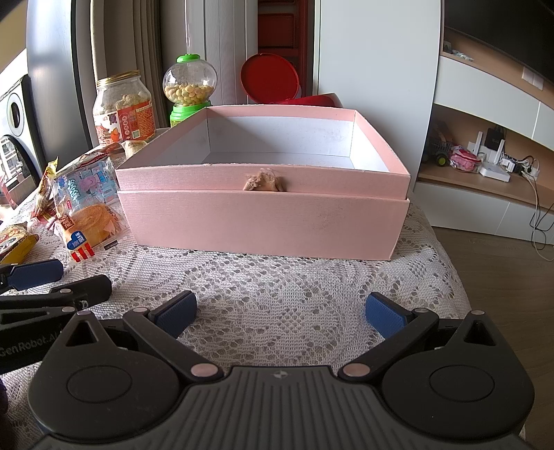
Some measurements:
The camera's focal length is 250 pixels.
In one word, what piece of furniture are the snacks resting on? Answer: Table
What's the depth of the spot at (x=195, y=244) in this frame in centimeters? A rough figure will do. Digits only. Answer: 18
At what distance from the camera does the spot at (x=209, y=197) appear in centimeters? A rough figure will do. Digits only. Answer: 16
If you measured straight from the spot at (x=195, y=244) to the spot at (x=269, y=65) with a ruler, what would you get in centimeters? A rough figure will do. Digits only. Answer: 74
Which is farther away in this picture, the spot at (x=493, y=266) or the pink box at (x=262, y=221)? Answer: spot at (x=493, y=266)
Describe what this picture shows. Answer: A pink box with a white inside sits on a table with a lacy cloth, with jars and packaged snacks beside it and black gripper parts in the foreground.
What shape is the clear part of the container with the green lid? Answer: It is round, like a globe.
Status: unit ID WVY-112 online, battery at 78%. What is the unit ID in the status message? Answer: The unit ID is WVY-112.
